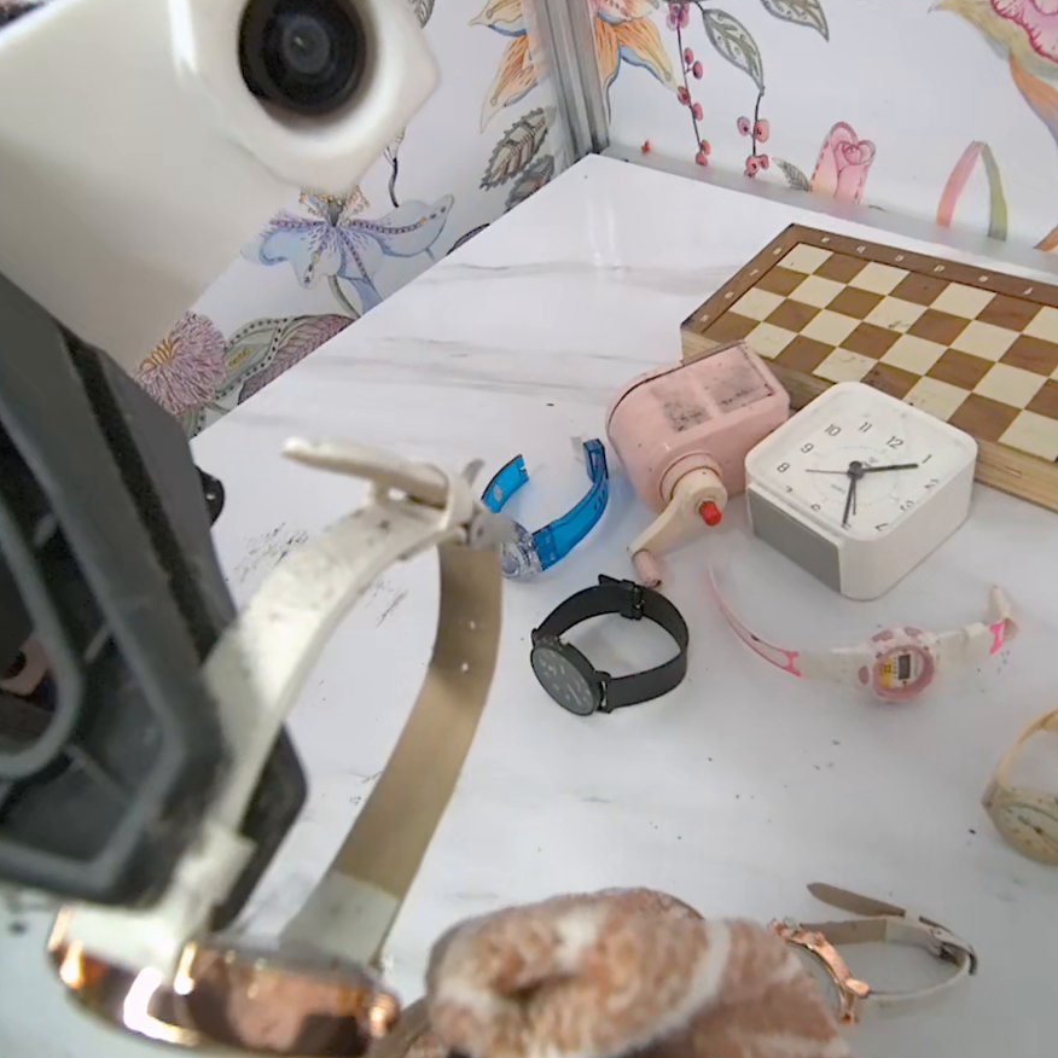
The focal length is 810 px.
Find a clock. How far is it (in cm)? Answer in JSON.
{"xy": [859, 482], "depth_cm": 39.4}
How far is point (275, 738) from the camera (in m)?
0.07
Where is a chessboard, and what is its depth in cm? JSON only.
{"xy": [1028, 361], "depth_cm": 42.3}
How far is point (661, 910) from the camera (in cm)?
8.0
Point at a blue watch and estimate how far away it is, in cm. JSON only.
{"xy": [538, 547], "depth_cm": 44.4}
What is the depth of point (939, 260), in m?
0.49
